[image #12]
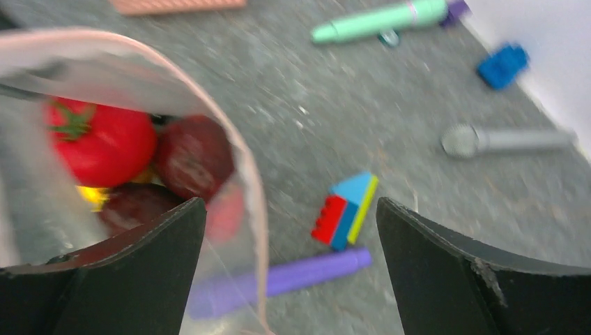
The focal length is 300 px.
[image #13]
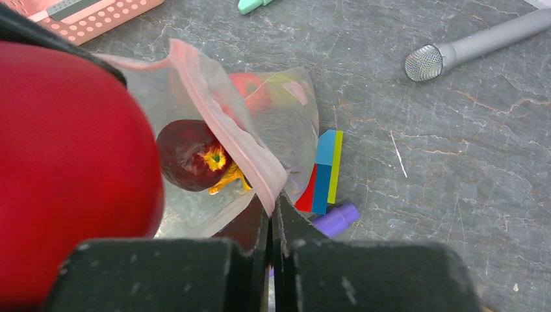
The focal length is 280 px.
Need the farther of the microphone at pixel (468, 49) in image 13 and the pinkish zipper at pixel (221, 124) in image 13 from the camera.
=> The microphone.
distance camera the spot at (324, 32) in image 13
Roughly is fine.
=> 43 cm.
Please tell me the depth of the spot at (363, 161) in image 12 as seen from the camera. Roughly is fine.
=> 45 cm.
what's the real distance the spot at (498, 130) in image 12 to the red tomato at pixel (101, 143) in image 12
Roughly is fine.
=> 52 cm.
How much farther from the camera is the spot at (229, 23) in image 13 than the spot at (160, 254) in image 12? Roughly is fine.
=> 33 cm.
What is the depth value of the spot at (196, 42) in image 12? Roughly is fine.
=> 46 cm.
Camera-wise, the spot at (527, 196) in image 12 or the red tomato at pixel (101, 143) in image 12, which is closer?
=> The red tomato at pixel (101, 143) in image 12.
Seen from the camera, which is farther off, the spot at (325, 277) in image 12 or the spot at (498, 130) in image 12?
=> The spot at (498, 130) in image 12.
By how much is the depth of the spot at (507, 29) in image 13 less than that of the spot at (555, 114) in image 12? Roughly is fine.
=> 13 cm.
